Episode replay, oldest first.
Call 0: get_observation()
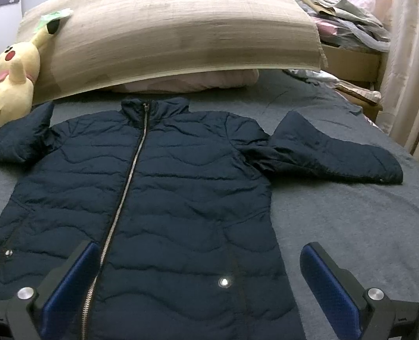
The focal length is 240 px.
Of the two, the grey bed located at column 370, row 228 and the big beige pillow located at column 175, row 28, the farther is the big beige pillow.
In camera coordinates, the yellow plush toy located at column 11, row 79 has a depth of 48 centimetres.
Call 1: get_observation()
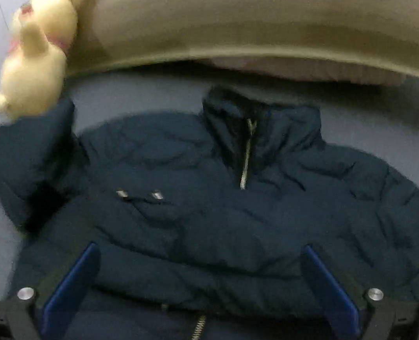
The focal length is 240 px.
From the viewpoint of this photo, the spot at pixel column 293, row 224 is 23 centimetres away.
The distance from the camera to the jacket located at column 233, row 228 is 22 centimetres.
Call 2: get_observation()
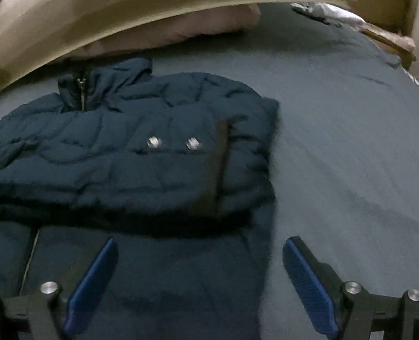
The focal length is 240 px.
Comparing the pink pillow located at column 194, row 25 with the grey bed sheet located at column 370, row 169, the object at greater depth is the pink pillow.
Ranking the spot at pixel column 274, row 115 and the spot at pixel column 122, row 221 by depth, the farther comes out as the spot at pixel column 274, row 115.
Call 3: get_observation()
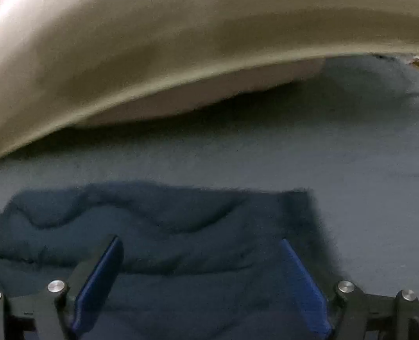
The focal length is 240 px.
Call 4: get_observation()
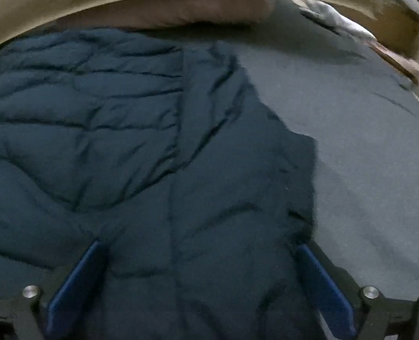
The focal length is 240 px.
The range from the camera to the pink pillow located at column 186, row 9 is 40 centimetres.
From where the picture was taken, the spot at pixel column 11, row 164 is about 13 centimetres away.
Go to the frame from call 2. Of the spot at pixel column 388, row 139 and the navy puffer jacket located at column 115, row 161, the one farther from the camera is the spot at pixel column 388, row 139.
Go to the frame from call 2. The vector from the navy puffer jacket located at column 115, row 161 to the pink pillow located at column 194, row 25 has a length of 42 centimetres.
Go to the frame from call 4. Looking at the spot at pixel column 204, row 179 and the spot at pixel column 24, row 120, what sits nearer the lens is the spot at pixel column 204, row 179.
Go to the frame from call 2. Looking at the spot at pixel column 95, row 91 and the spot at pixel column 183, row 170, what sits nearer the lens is the spot at pixel column 183, row 170.
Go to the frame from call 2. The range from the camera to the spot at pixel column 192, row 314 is 16 centimetres.
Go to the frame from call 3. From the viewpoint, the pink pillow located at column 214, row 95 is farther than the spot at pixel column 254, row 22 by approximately 13 centimetres.
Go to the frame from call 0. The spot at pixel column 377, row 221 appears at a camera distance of 37 centimetres.
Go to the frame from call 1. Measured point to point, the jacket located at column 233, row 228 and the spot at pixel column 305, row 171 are 12 centimetres apart.
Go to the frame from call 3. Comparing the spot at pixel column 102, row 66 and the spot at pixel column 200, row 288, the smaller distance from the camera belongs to the spot at pixel column 200, row 288.
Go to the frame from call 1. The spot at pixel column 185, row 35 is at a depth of 39 centimetres.
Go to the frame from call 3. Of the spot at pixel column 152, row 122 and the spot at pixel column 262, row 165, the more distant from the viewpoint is the spot at pixel column 152, row 122.
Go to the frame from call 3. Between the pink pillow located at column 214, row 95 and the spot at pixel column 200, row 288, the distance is 29 centimetres.
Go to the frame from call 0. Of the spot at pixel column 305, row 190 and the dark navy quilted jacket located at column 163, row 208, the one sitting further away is the spot at pixel column 305, row 190.
